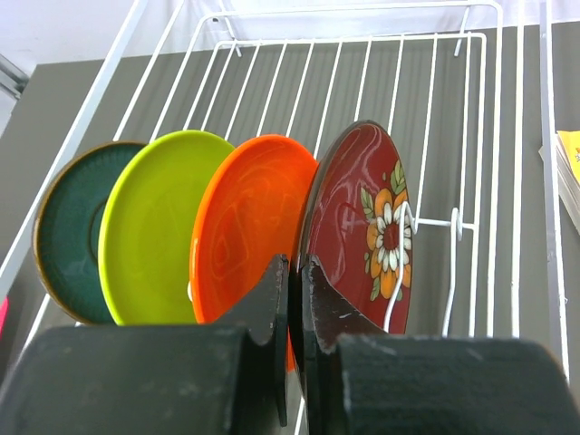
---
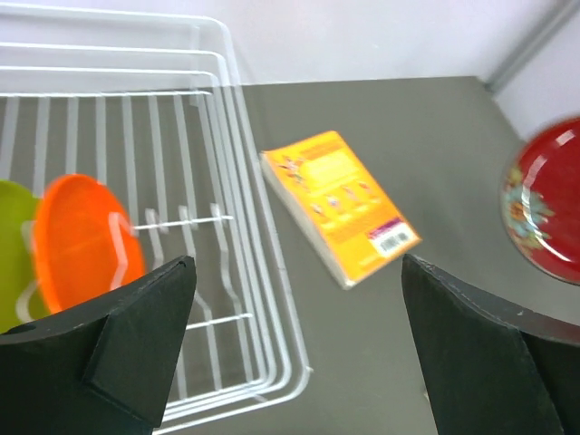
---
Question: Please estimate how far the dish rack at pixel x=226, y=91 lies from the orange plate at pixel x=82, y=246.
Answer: Approximately 32.7 cm.

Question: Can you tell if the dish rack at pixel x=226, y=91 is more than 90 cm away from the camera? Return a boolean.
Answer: false

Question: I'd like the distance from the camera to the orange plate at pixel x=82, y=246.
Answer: Looks like 26.3 cm.

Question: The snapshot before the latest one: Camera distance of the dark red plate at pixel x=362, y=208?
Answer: Somewhere near 19.3 cm.

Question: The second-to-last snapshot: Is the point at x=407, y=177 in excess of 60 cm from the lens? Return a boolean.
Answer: false

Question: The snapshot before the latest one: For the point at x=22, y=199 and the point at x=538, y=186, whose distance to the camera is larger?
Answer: It would be the point at x=22, y=199.

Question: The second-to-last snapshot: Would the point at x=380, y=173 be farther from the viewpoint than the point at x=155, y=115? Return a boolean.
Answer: false

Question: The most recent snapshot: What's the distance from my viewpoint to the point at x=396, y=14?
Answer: I'd estimate 50.2 cm.

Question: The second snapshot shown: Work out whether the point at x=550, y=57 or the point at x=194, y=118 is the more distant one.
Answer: The point at x=550, y=57, it's more distant.

